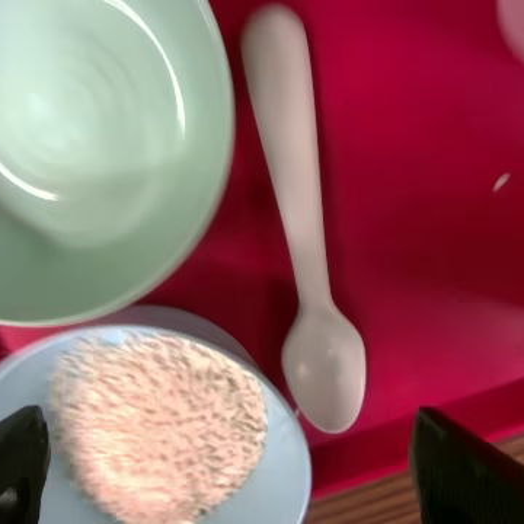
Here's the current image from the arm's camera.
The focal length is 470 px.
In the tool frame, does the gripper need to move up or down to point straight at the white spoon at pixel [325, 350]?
down
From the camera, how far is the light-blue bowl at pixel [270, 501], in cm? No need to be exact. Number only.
18
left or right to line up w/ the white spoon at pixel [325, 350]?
right
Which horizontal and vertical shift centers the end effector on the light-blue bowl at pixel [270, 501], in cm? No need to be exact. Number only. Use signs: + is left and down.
-1, 9
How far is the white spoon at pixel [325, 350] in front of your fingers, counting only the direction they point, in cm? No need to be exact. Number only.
8
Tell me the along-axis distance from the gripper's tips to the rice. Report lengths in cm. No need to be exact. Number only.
7
